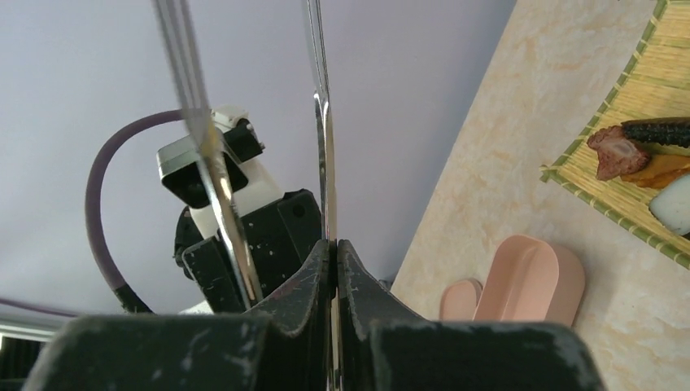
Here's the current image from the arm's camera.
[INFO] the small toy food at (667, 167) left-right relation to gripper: right
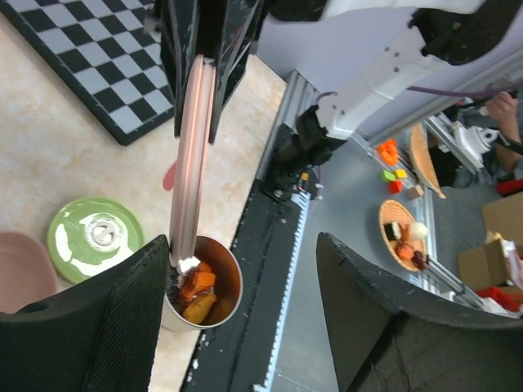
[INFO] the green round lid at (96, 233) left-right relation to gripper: left
